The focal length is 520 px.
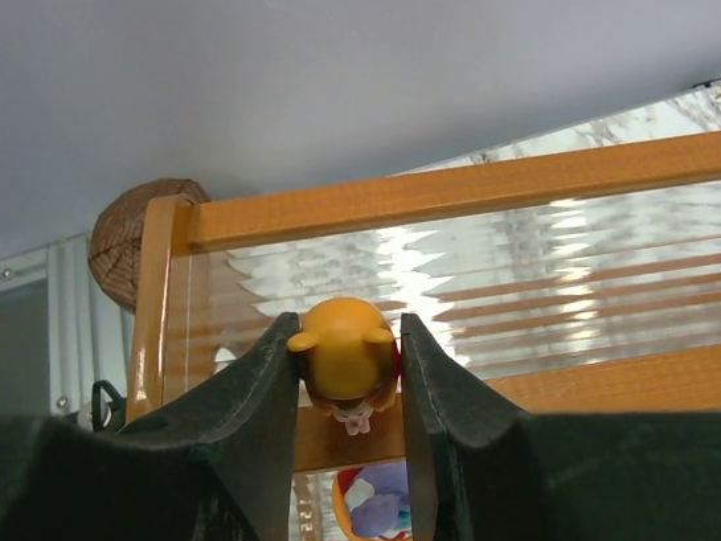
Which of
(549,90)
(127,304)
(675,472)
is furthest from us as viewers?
(549,90)

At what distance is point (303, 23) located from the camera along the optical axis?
418 mm

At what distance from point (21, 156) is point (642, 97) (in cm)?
67.8

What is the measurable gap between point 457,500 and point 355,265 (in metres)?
0.147

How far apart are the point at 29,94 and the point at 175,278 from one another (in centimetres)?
33.3

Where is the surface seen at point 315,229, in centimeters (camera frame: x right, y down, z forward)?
(-1.7, -1.6, 19.9)

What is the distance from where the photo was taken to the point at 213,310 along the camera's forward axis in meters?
0.191

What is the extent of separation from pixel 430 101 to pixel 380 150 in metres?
0.078

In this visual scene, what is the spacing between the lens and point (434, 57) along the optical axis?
487mm

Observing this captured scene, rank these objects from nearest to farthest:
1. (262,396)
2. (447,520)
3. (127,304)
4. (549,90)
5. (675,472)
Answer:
(675,472), (447,520), (262,396), (127,304), (549,90)

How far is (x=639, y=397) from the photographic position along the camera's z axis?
6.31 inches

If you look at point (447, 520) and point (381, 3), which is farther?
point (381, 3)

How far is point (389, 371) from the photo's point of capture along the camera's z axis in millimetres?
132

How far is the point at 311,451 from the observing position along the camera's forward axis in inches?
5.97

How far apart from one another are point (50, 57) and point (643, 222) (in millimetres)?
416

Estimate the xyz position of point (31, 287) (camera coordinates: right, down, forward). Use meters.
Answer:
(-0.340, 0.018, 0.540)

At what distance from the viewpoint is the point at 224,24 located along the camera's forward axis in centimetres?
40.1

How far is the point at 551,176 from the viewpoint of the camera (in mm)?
199

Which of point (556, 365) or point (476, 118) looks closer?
point (556, 365)

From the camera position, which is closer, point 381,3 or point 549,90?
point 381,3

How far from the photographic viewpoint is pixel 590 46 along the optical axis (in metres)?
0.529

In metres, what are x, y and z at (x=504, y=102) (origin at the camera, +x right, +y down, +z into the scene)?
(0.160, -0.187, 0.566)

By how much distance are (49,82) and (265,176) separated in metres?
0.216
